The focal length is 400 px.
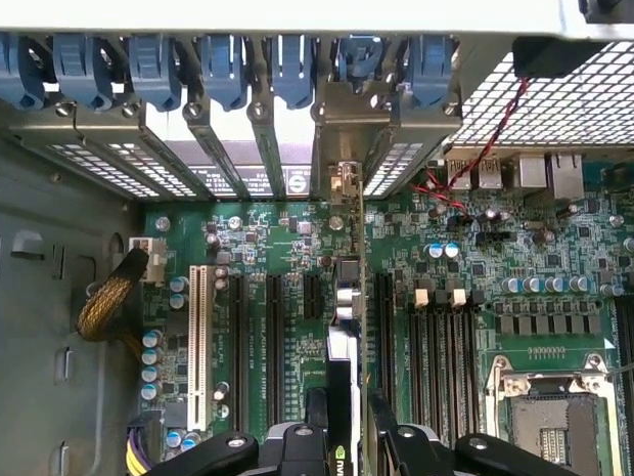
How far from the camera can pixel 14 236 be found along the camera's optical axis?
0.448 feet

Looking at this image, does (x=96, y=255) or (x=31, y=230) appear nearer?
(x=31, y=230)

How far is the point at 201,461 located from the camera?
0.082 metres

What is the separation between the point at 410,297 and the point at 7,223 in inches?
7.48

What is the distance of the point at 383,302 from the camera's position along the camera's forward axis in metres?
0.227

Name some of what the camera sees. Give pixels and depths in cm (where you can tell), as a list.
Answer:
- white connector (198, 342): 21.6 cm
- gpu (343, 334)
- processor socket (544, 415): 22.4 cm

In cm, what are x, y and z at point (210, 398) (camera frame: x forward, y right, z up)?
(21.5, -5.8, -8.7)

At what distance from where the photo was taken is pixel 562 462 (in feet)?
0.730

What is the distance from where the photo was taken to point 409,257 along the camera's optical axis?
0.235 m

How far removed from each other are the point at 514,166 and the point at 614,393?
0.144 metres

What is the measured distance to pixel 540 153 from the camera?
214mm

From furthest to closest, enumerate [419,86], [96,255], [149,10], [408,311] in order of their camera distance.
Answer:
[408,311]
[96,255]
[419,86]
[149,10]

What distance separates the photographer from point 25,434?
13.9 centimetres

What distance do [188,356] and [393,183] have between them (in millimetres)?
144

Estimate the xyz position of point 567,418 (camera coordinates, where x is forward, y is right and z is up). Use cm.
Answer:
(22.5, 14.2, -10.2)

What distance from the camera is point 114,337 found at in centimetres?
19.7

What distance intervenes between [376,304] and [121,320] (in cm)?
13.6

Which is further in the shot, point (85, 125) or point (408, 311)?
point (408, 311)
